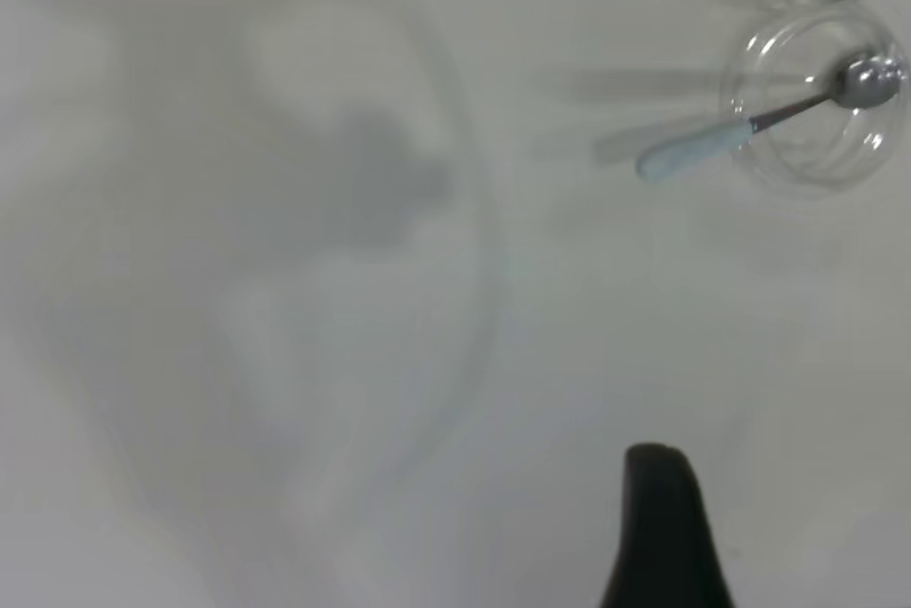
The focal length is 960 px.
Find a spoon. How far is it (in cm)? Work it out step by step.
Pixel: (864, 79)
Edge pixels: (648, 180), (899, 65)
Apparent size = sqrt((899 - 648)**2 + (180 - 65)**2) = 276 px
Real size ~ 13.2 cm
Depth = focal length * real size / apparent size = 960 * 13.2 / 276 = 45.9 cm
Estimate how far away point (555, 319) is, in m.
0.450
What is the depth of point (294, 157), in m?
0.411
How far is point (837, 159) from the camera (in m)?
0.460
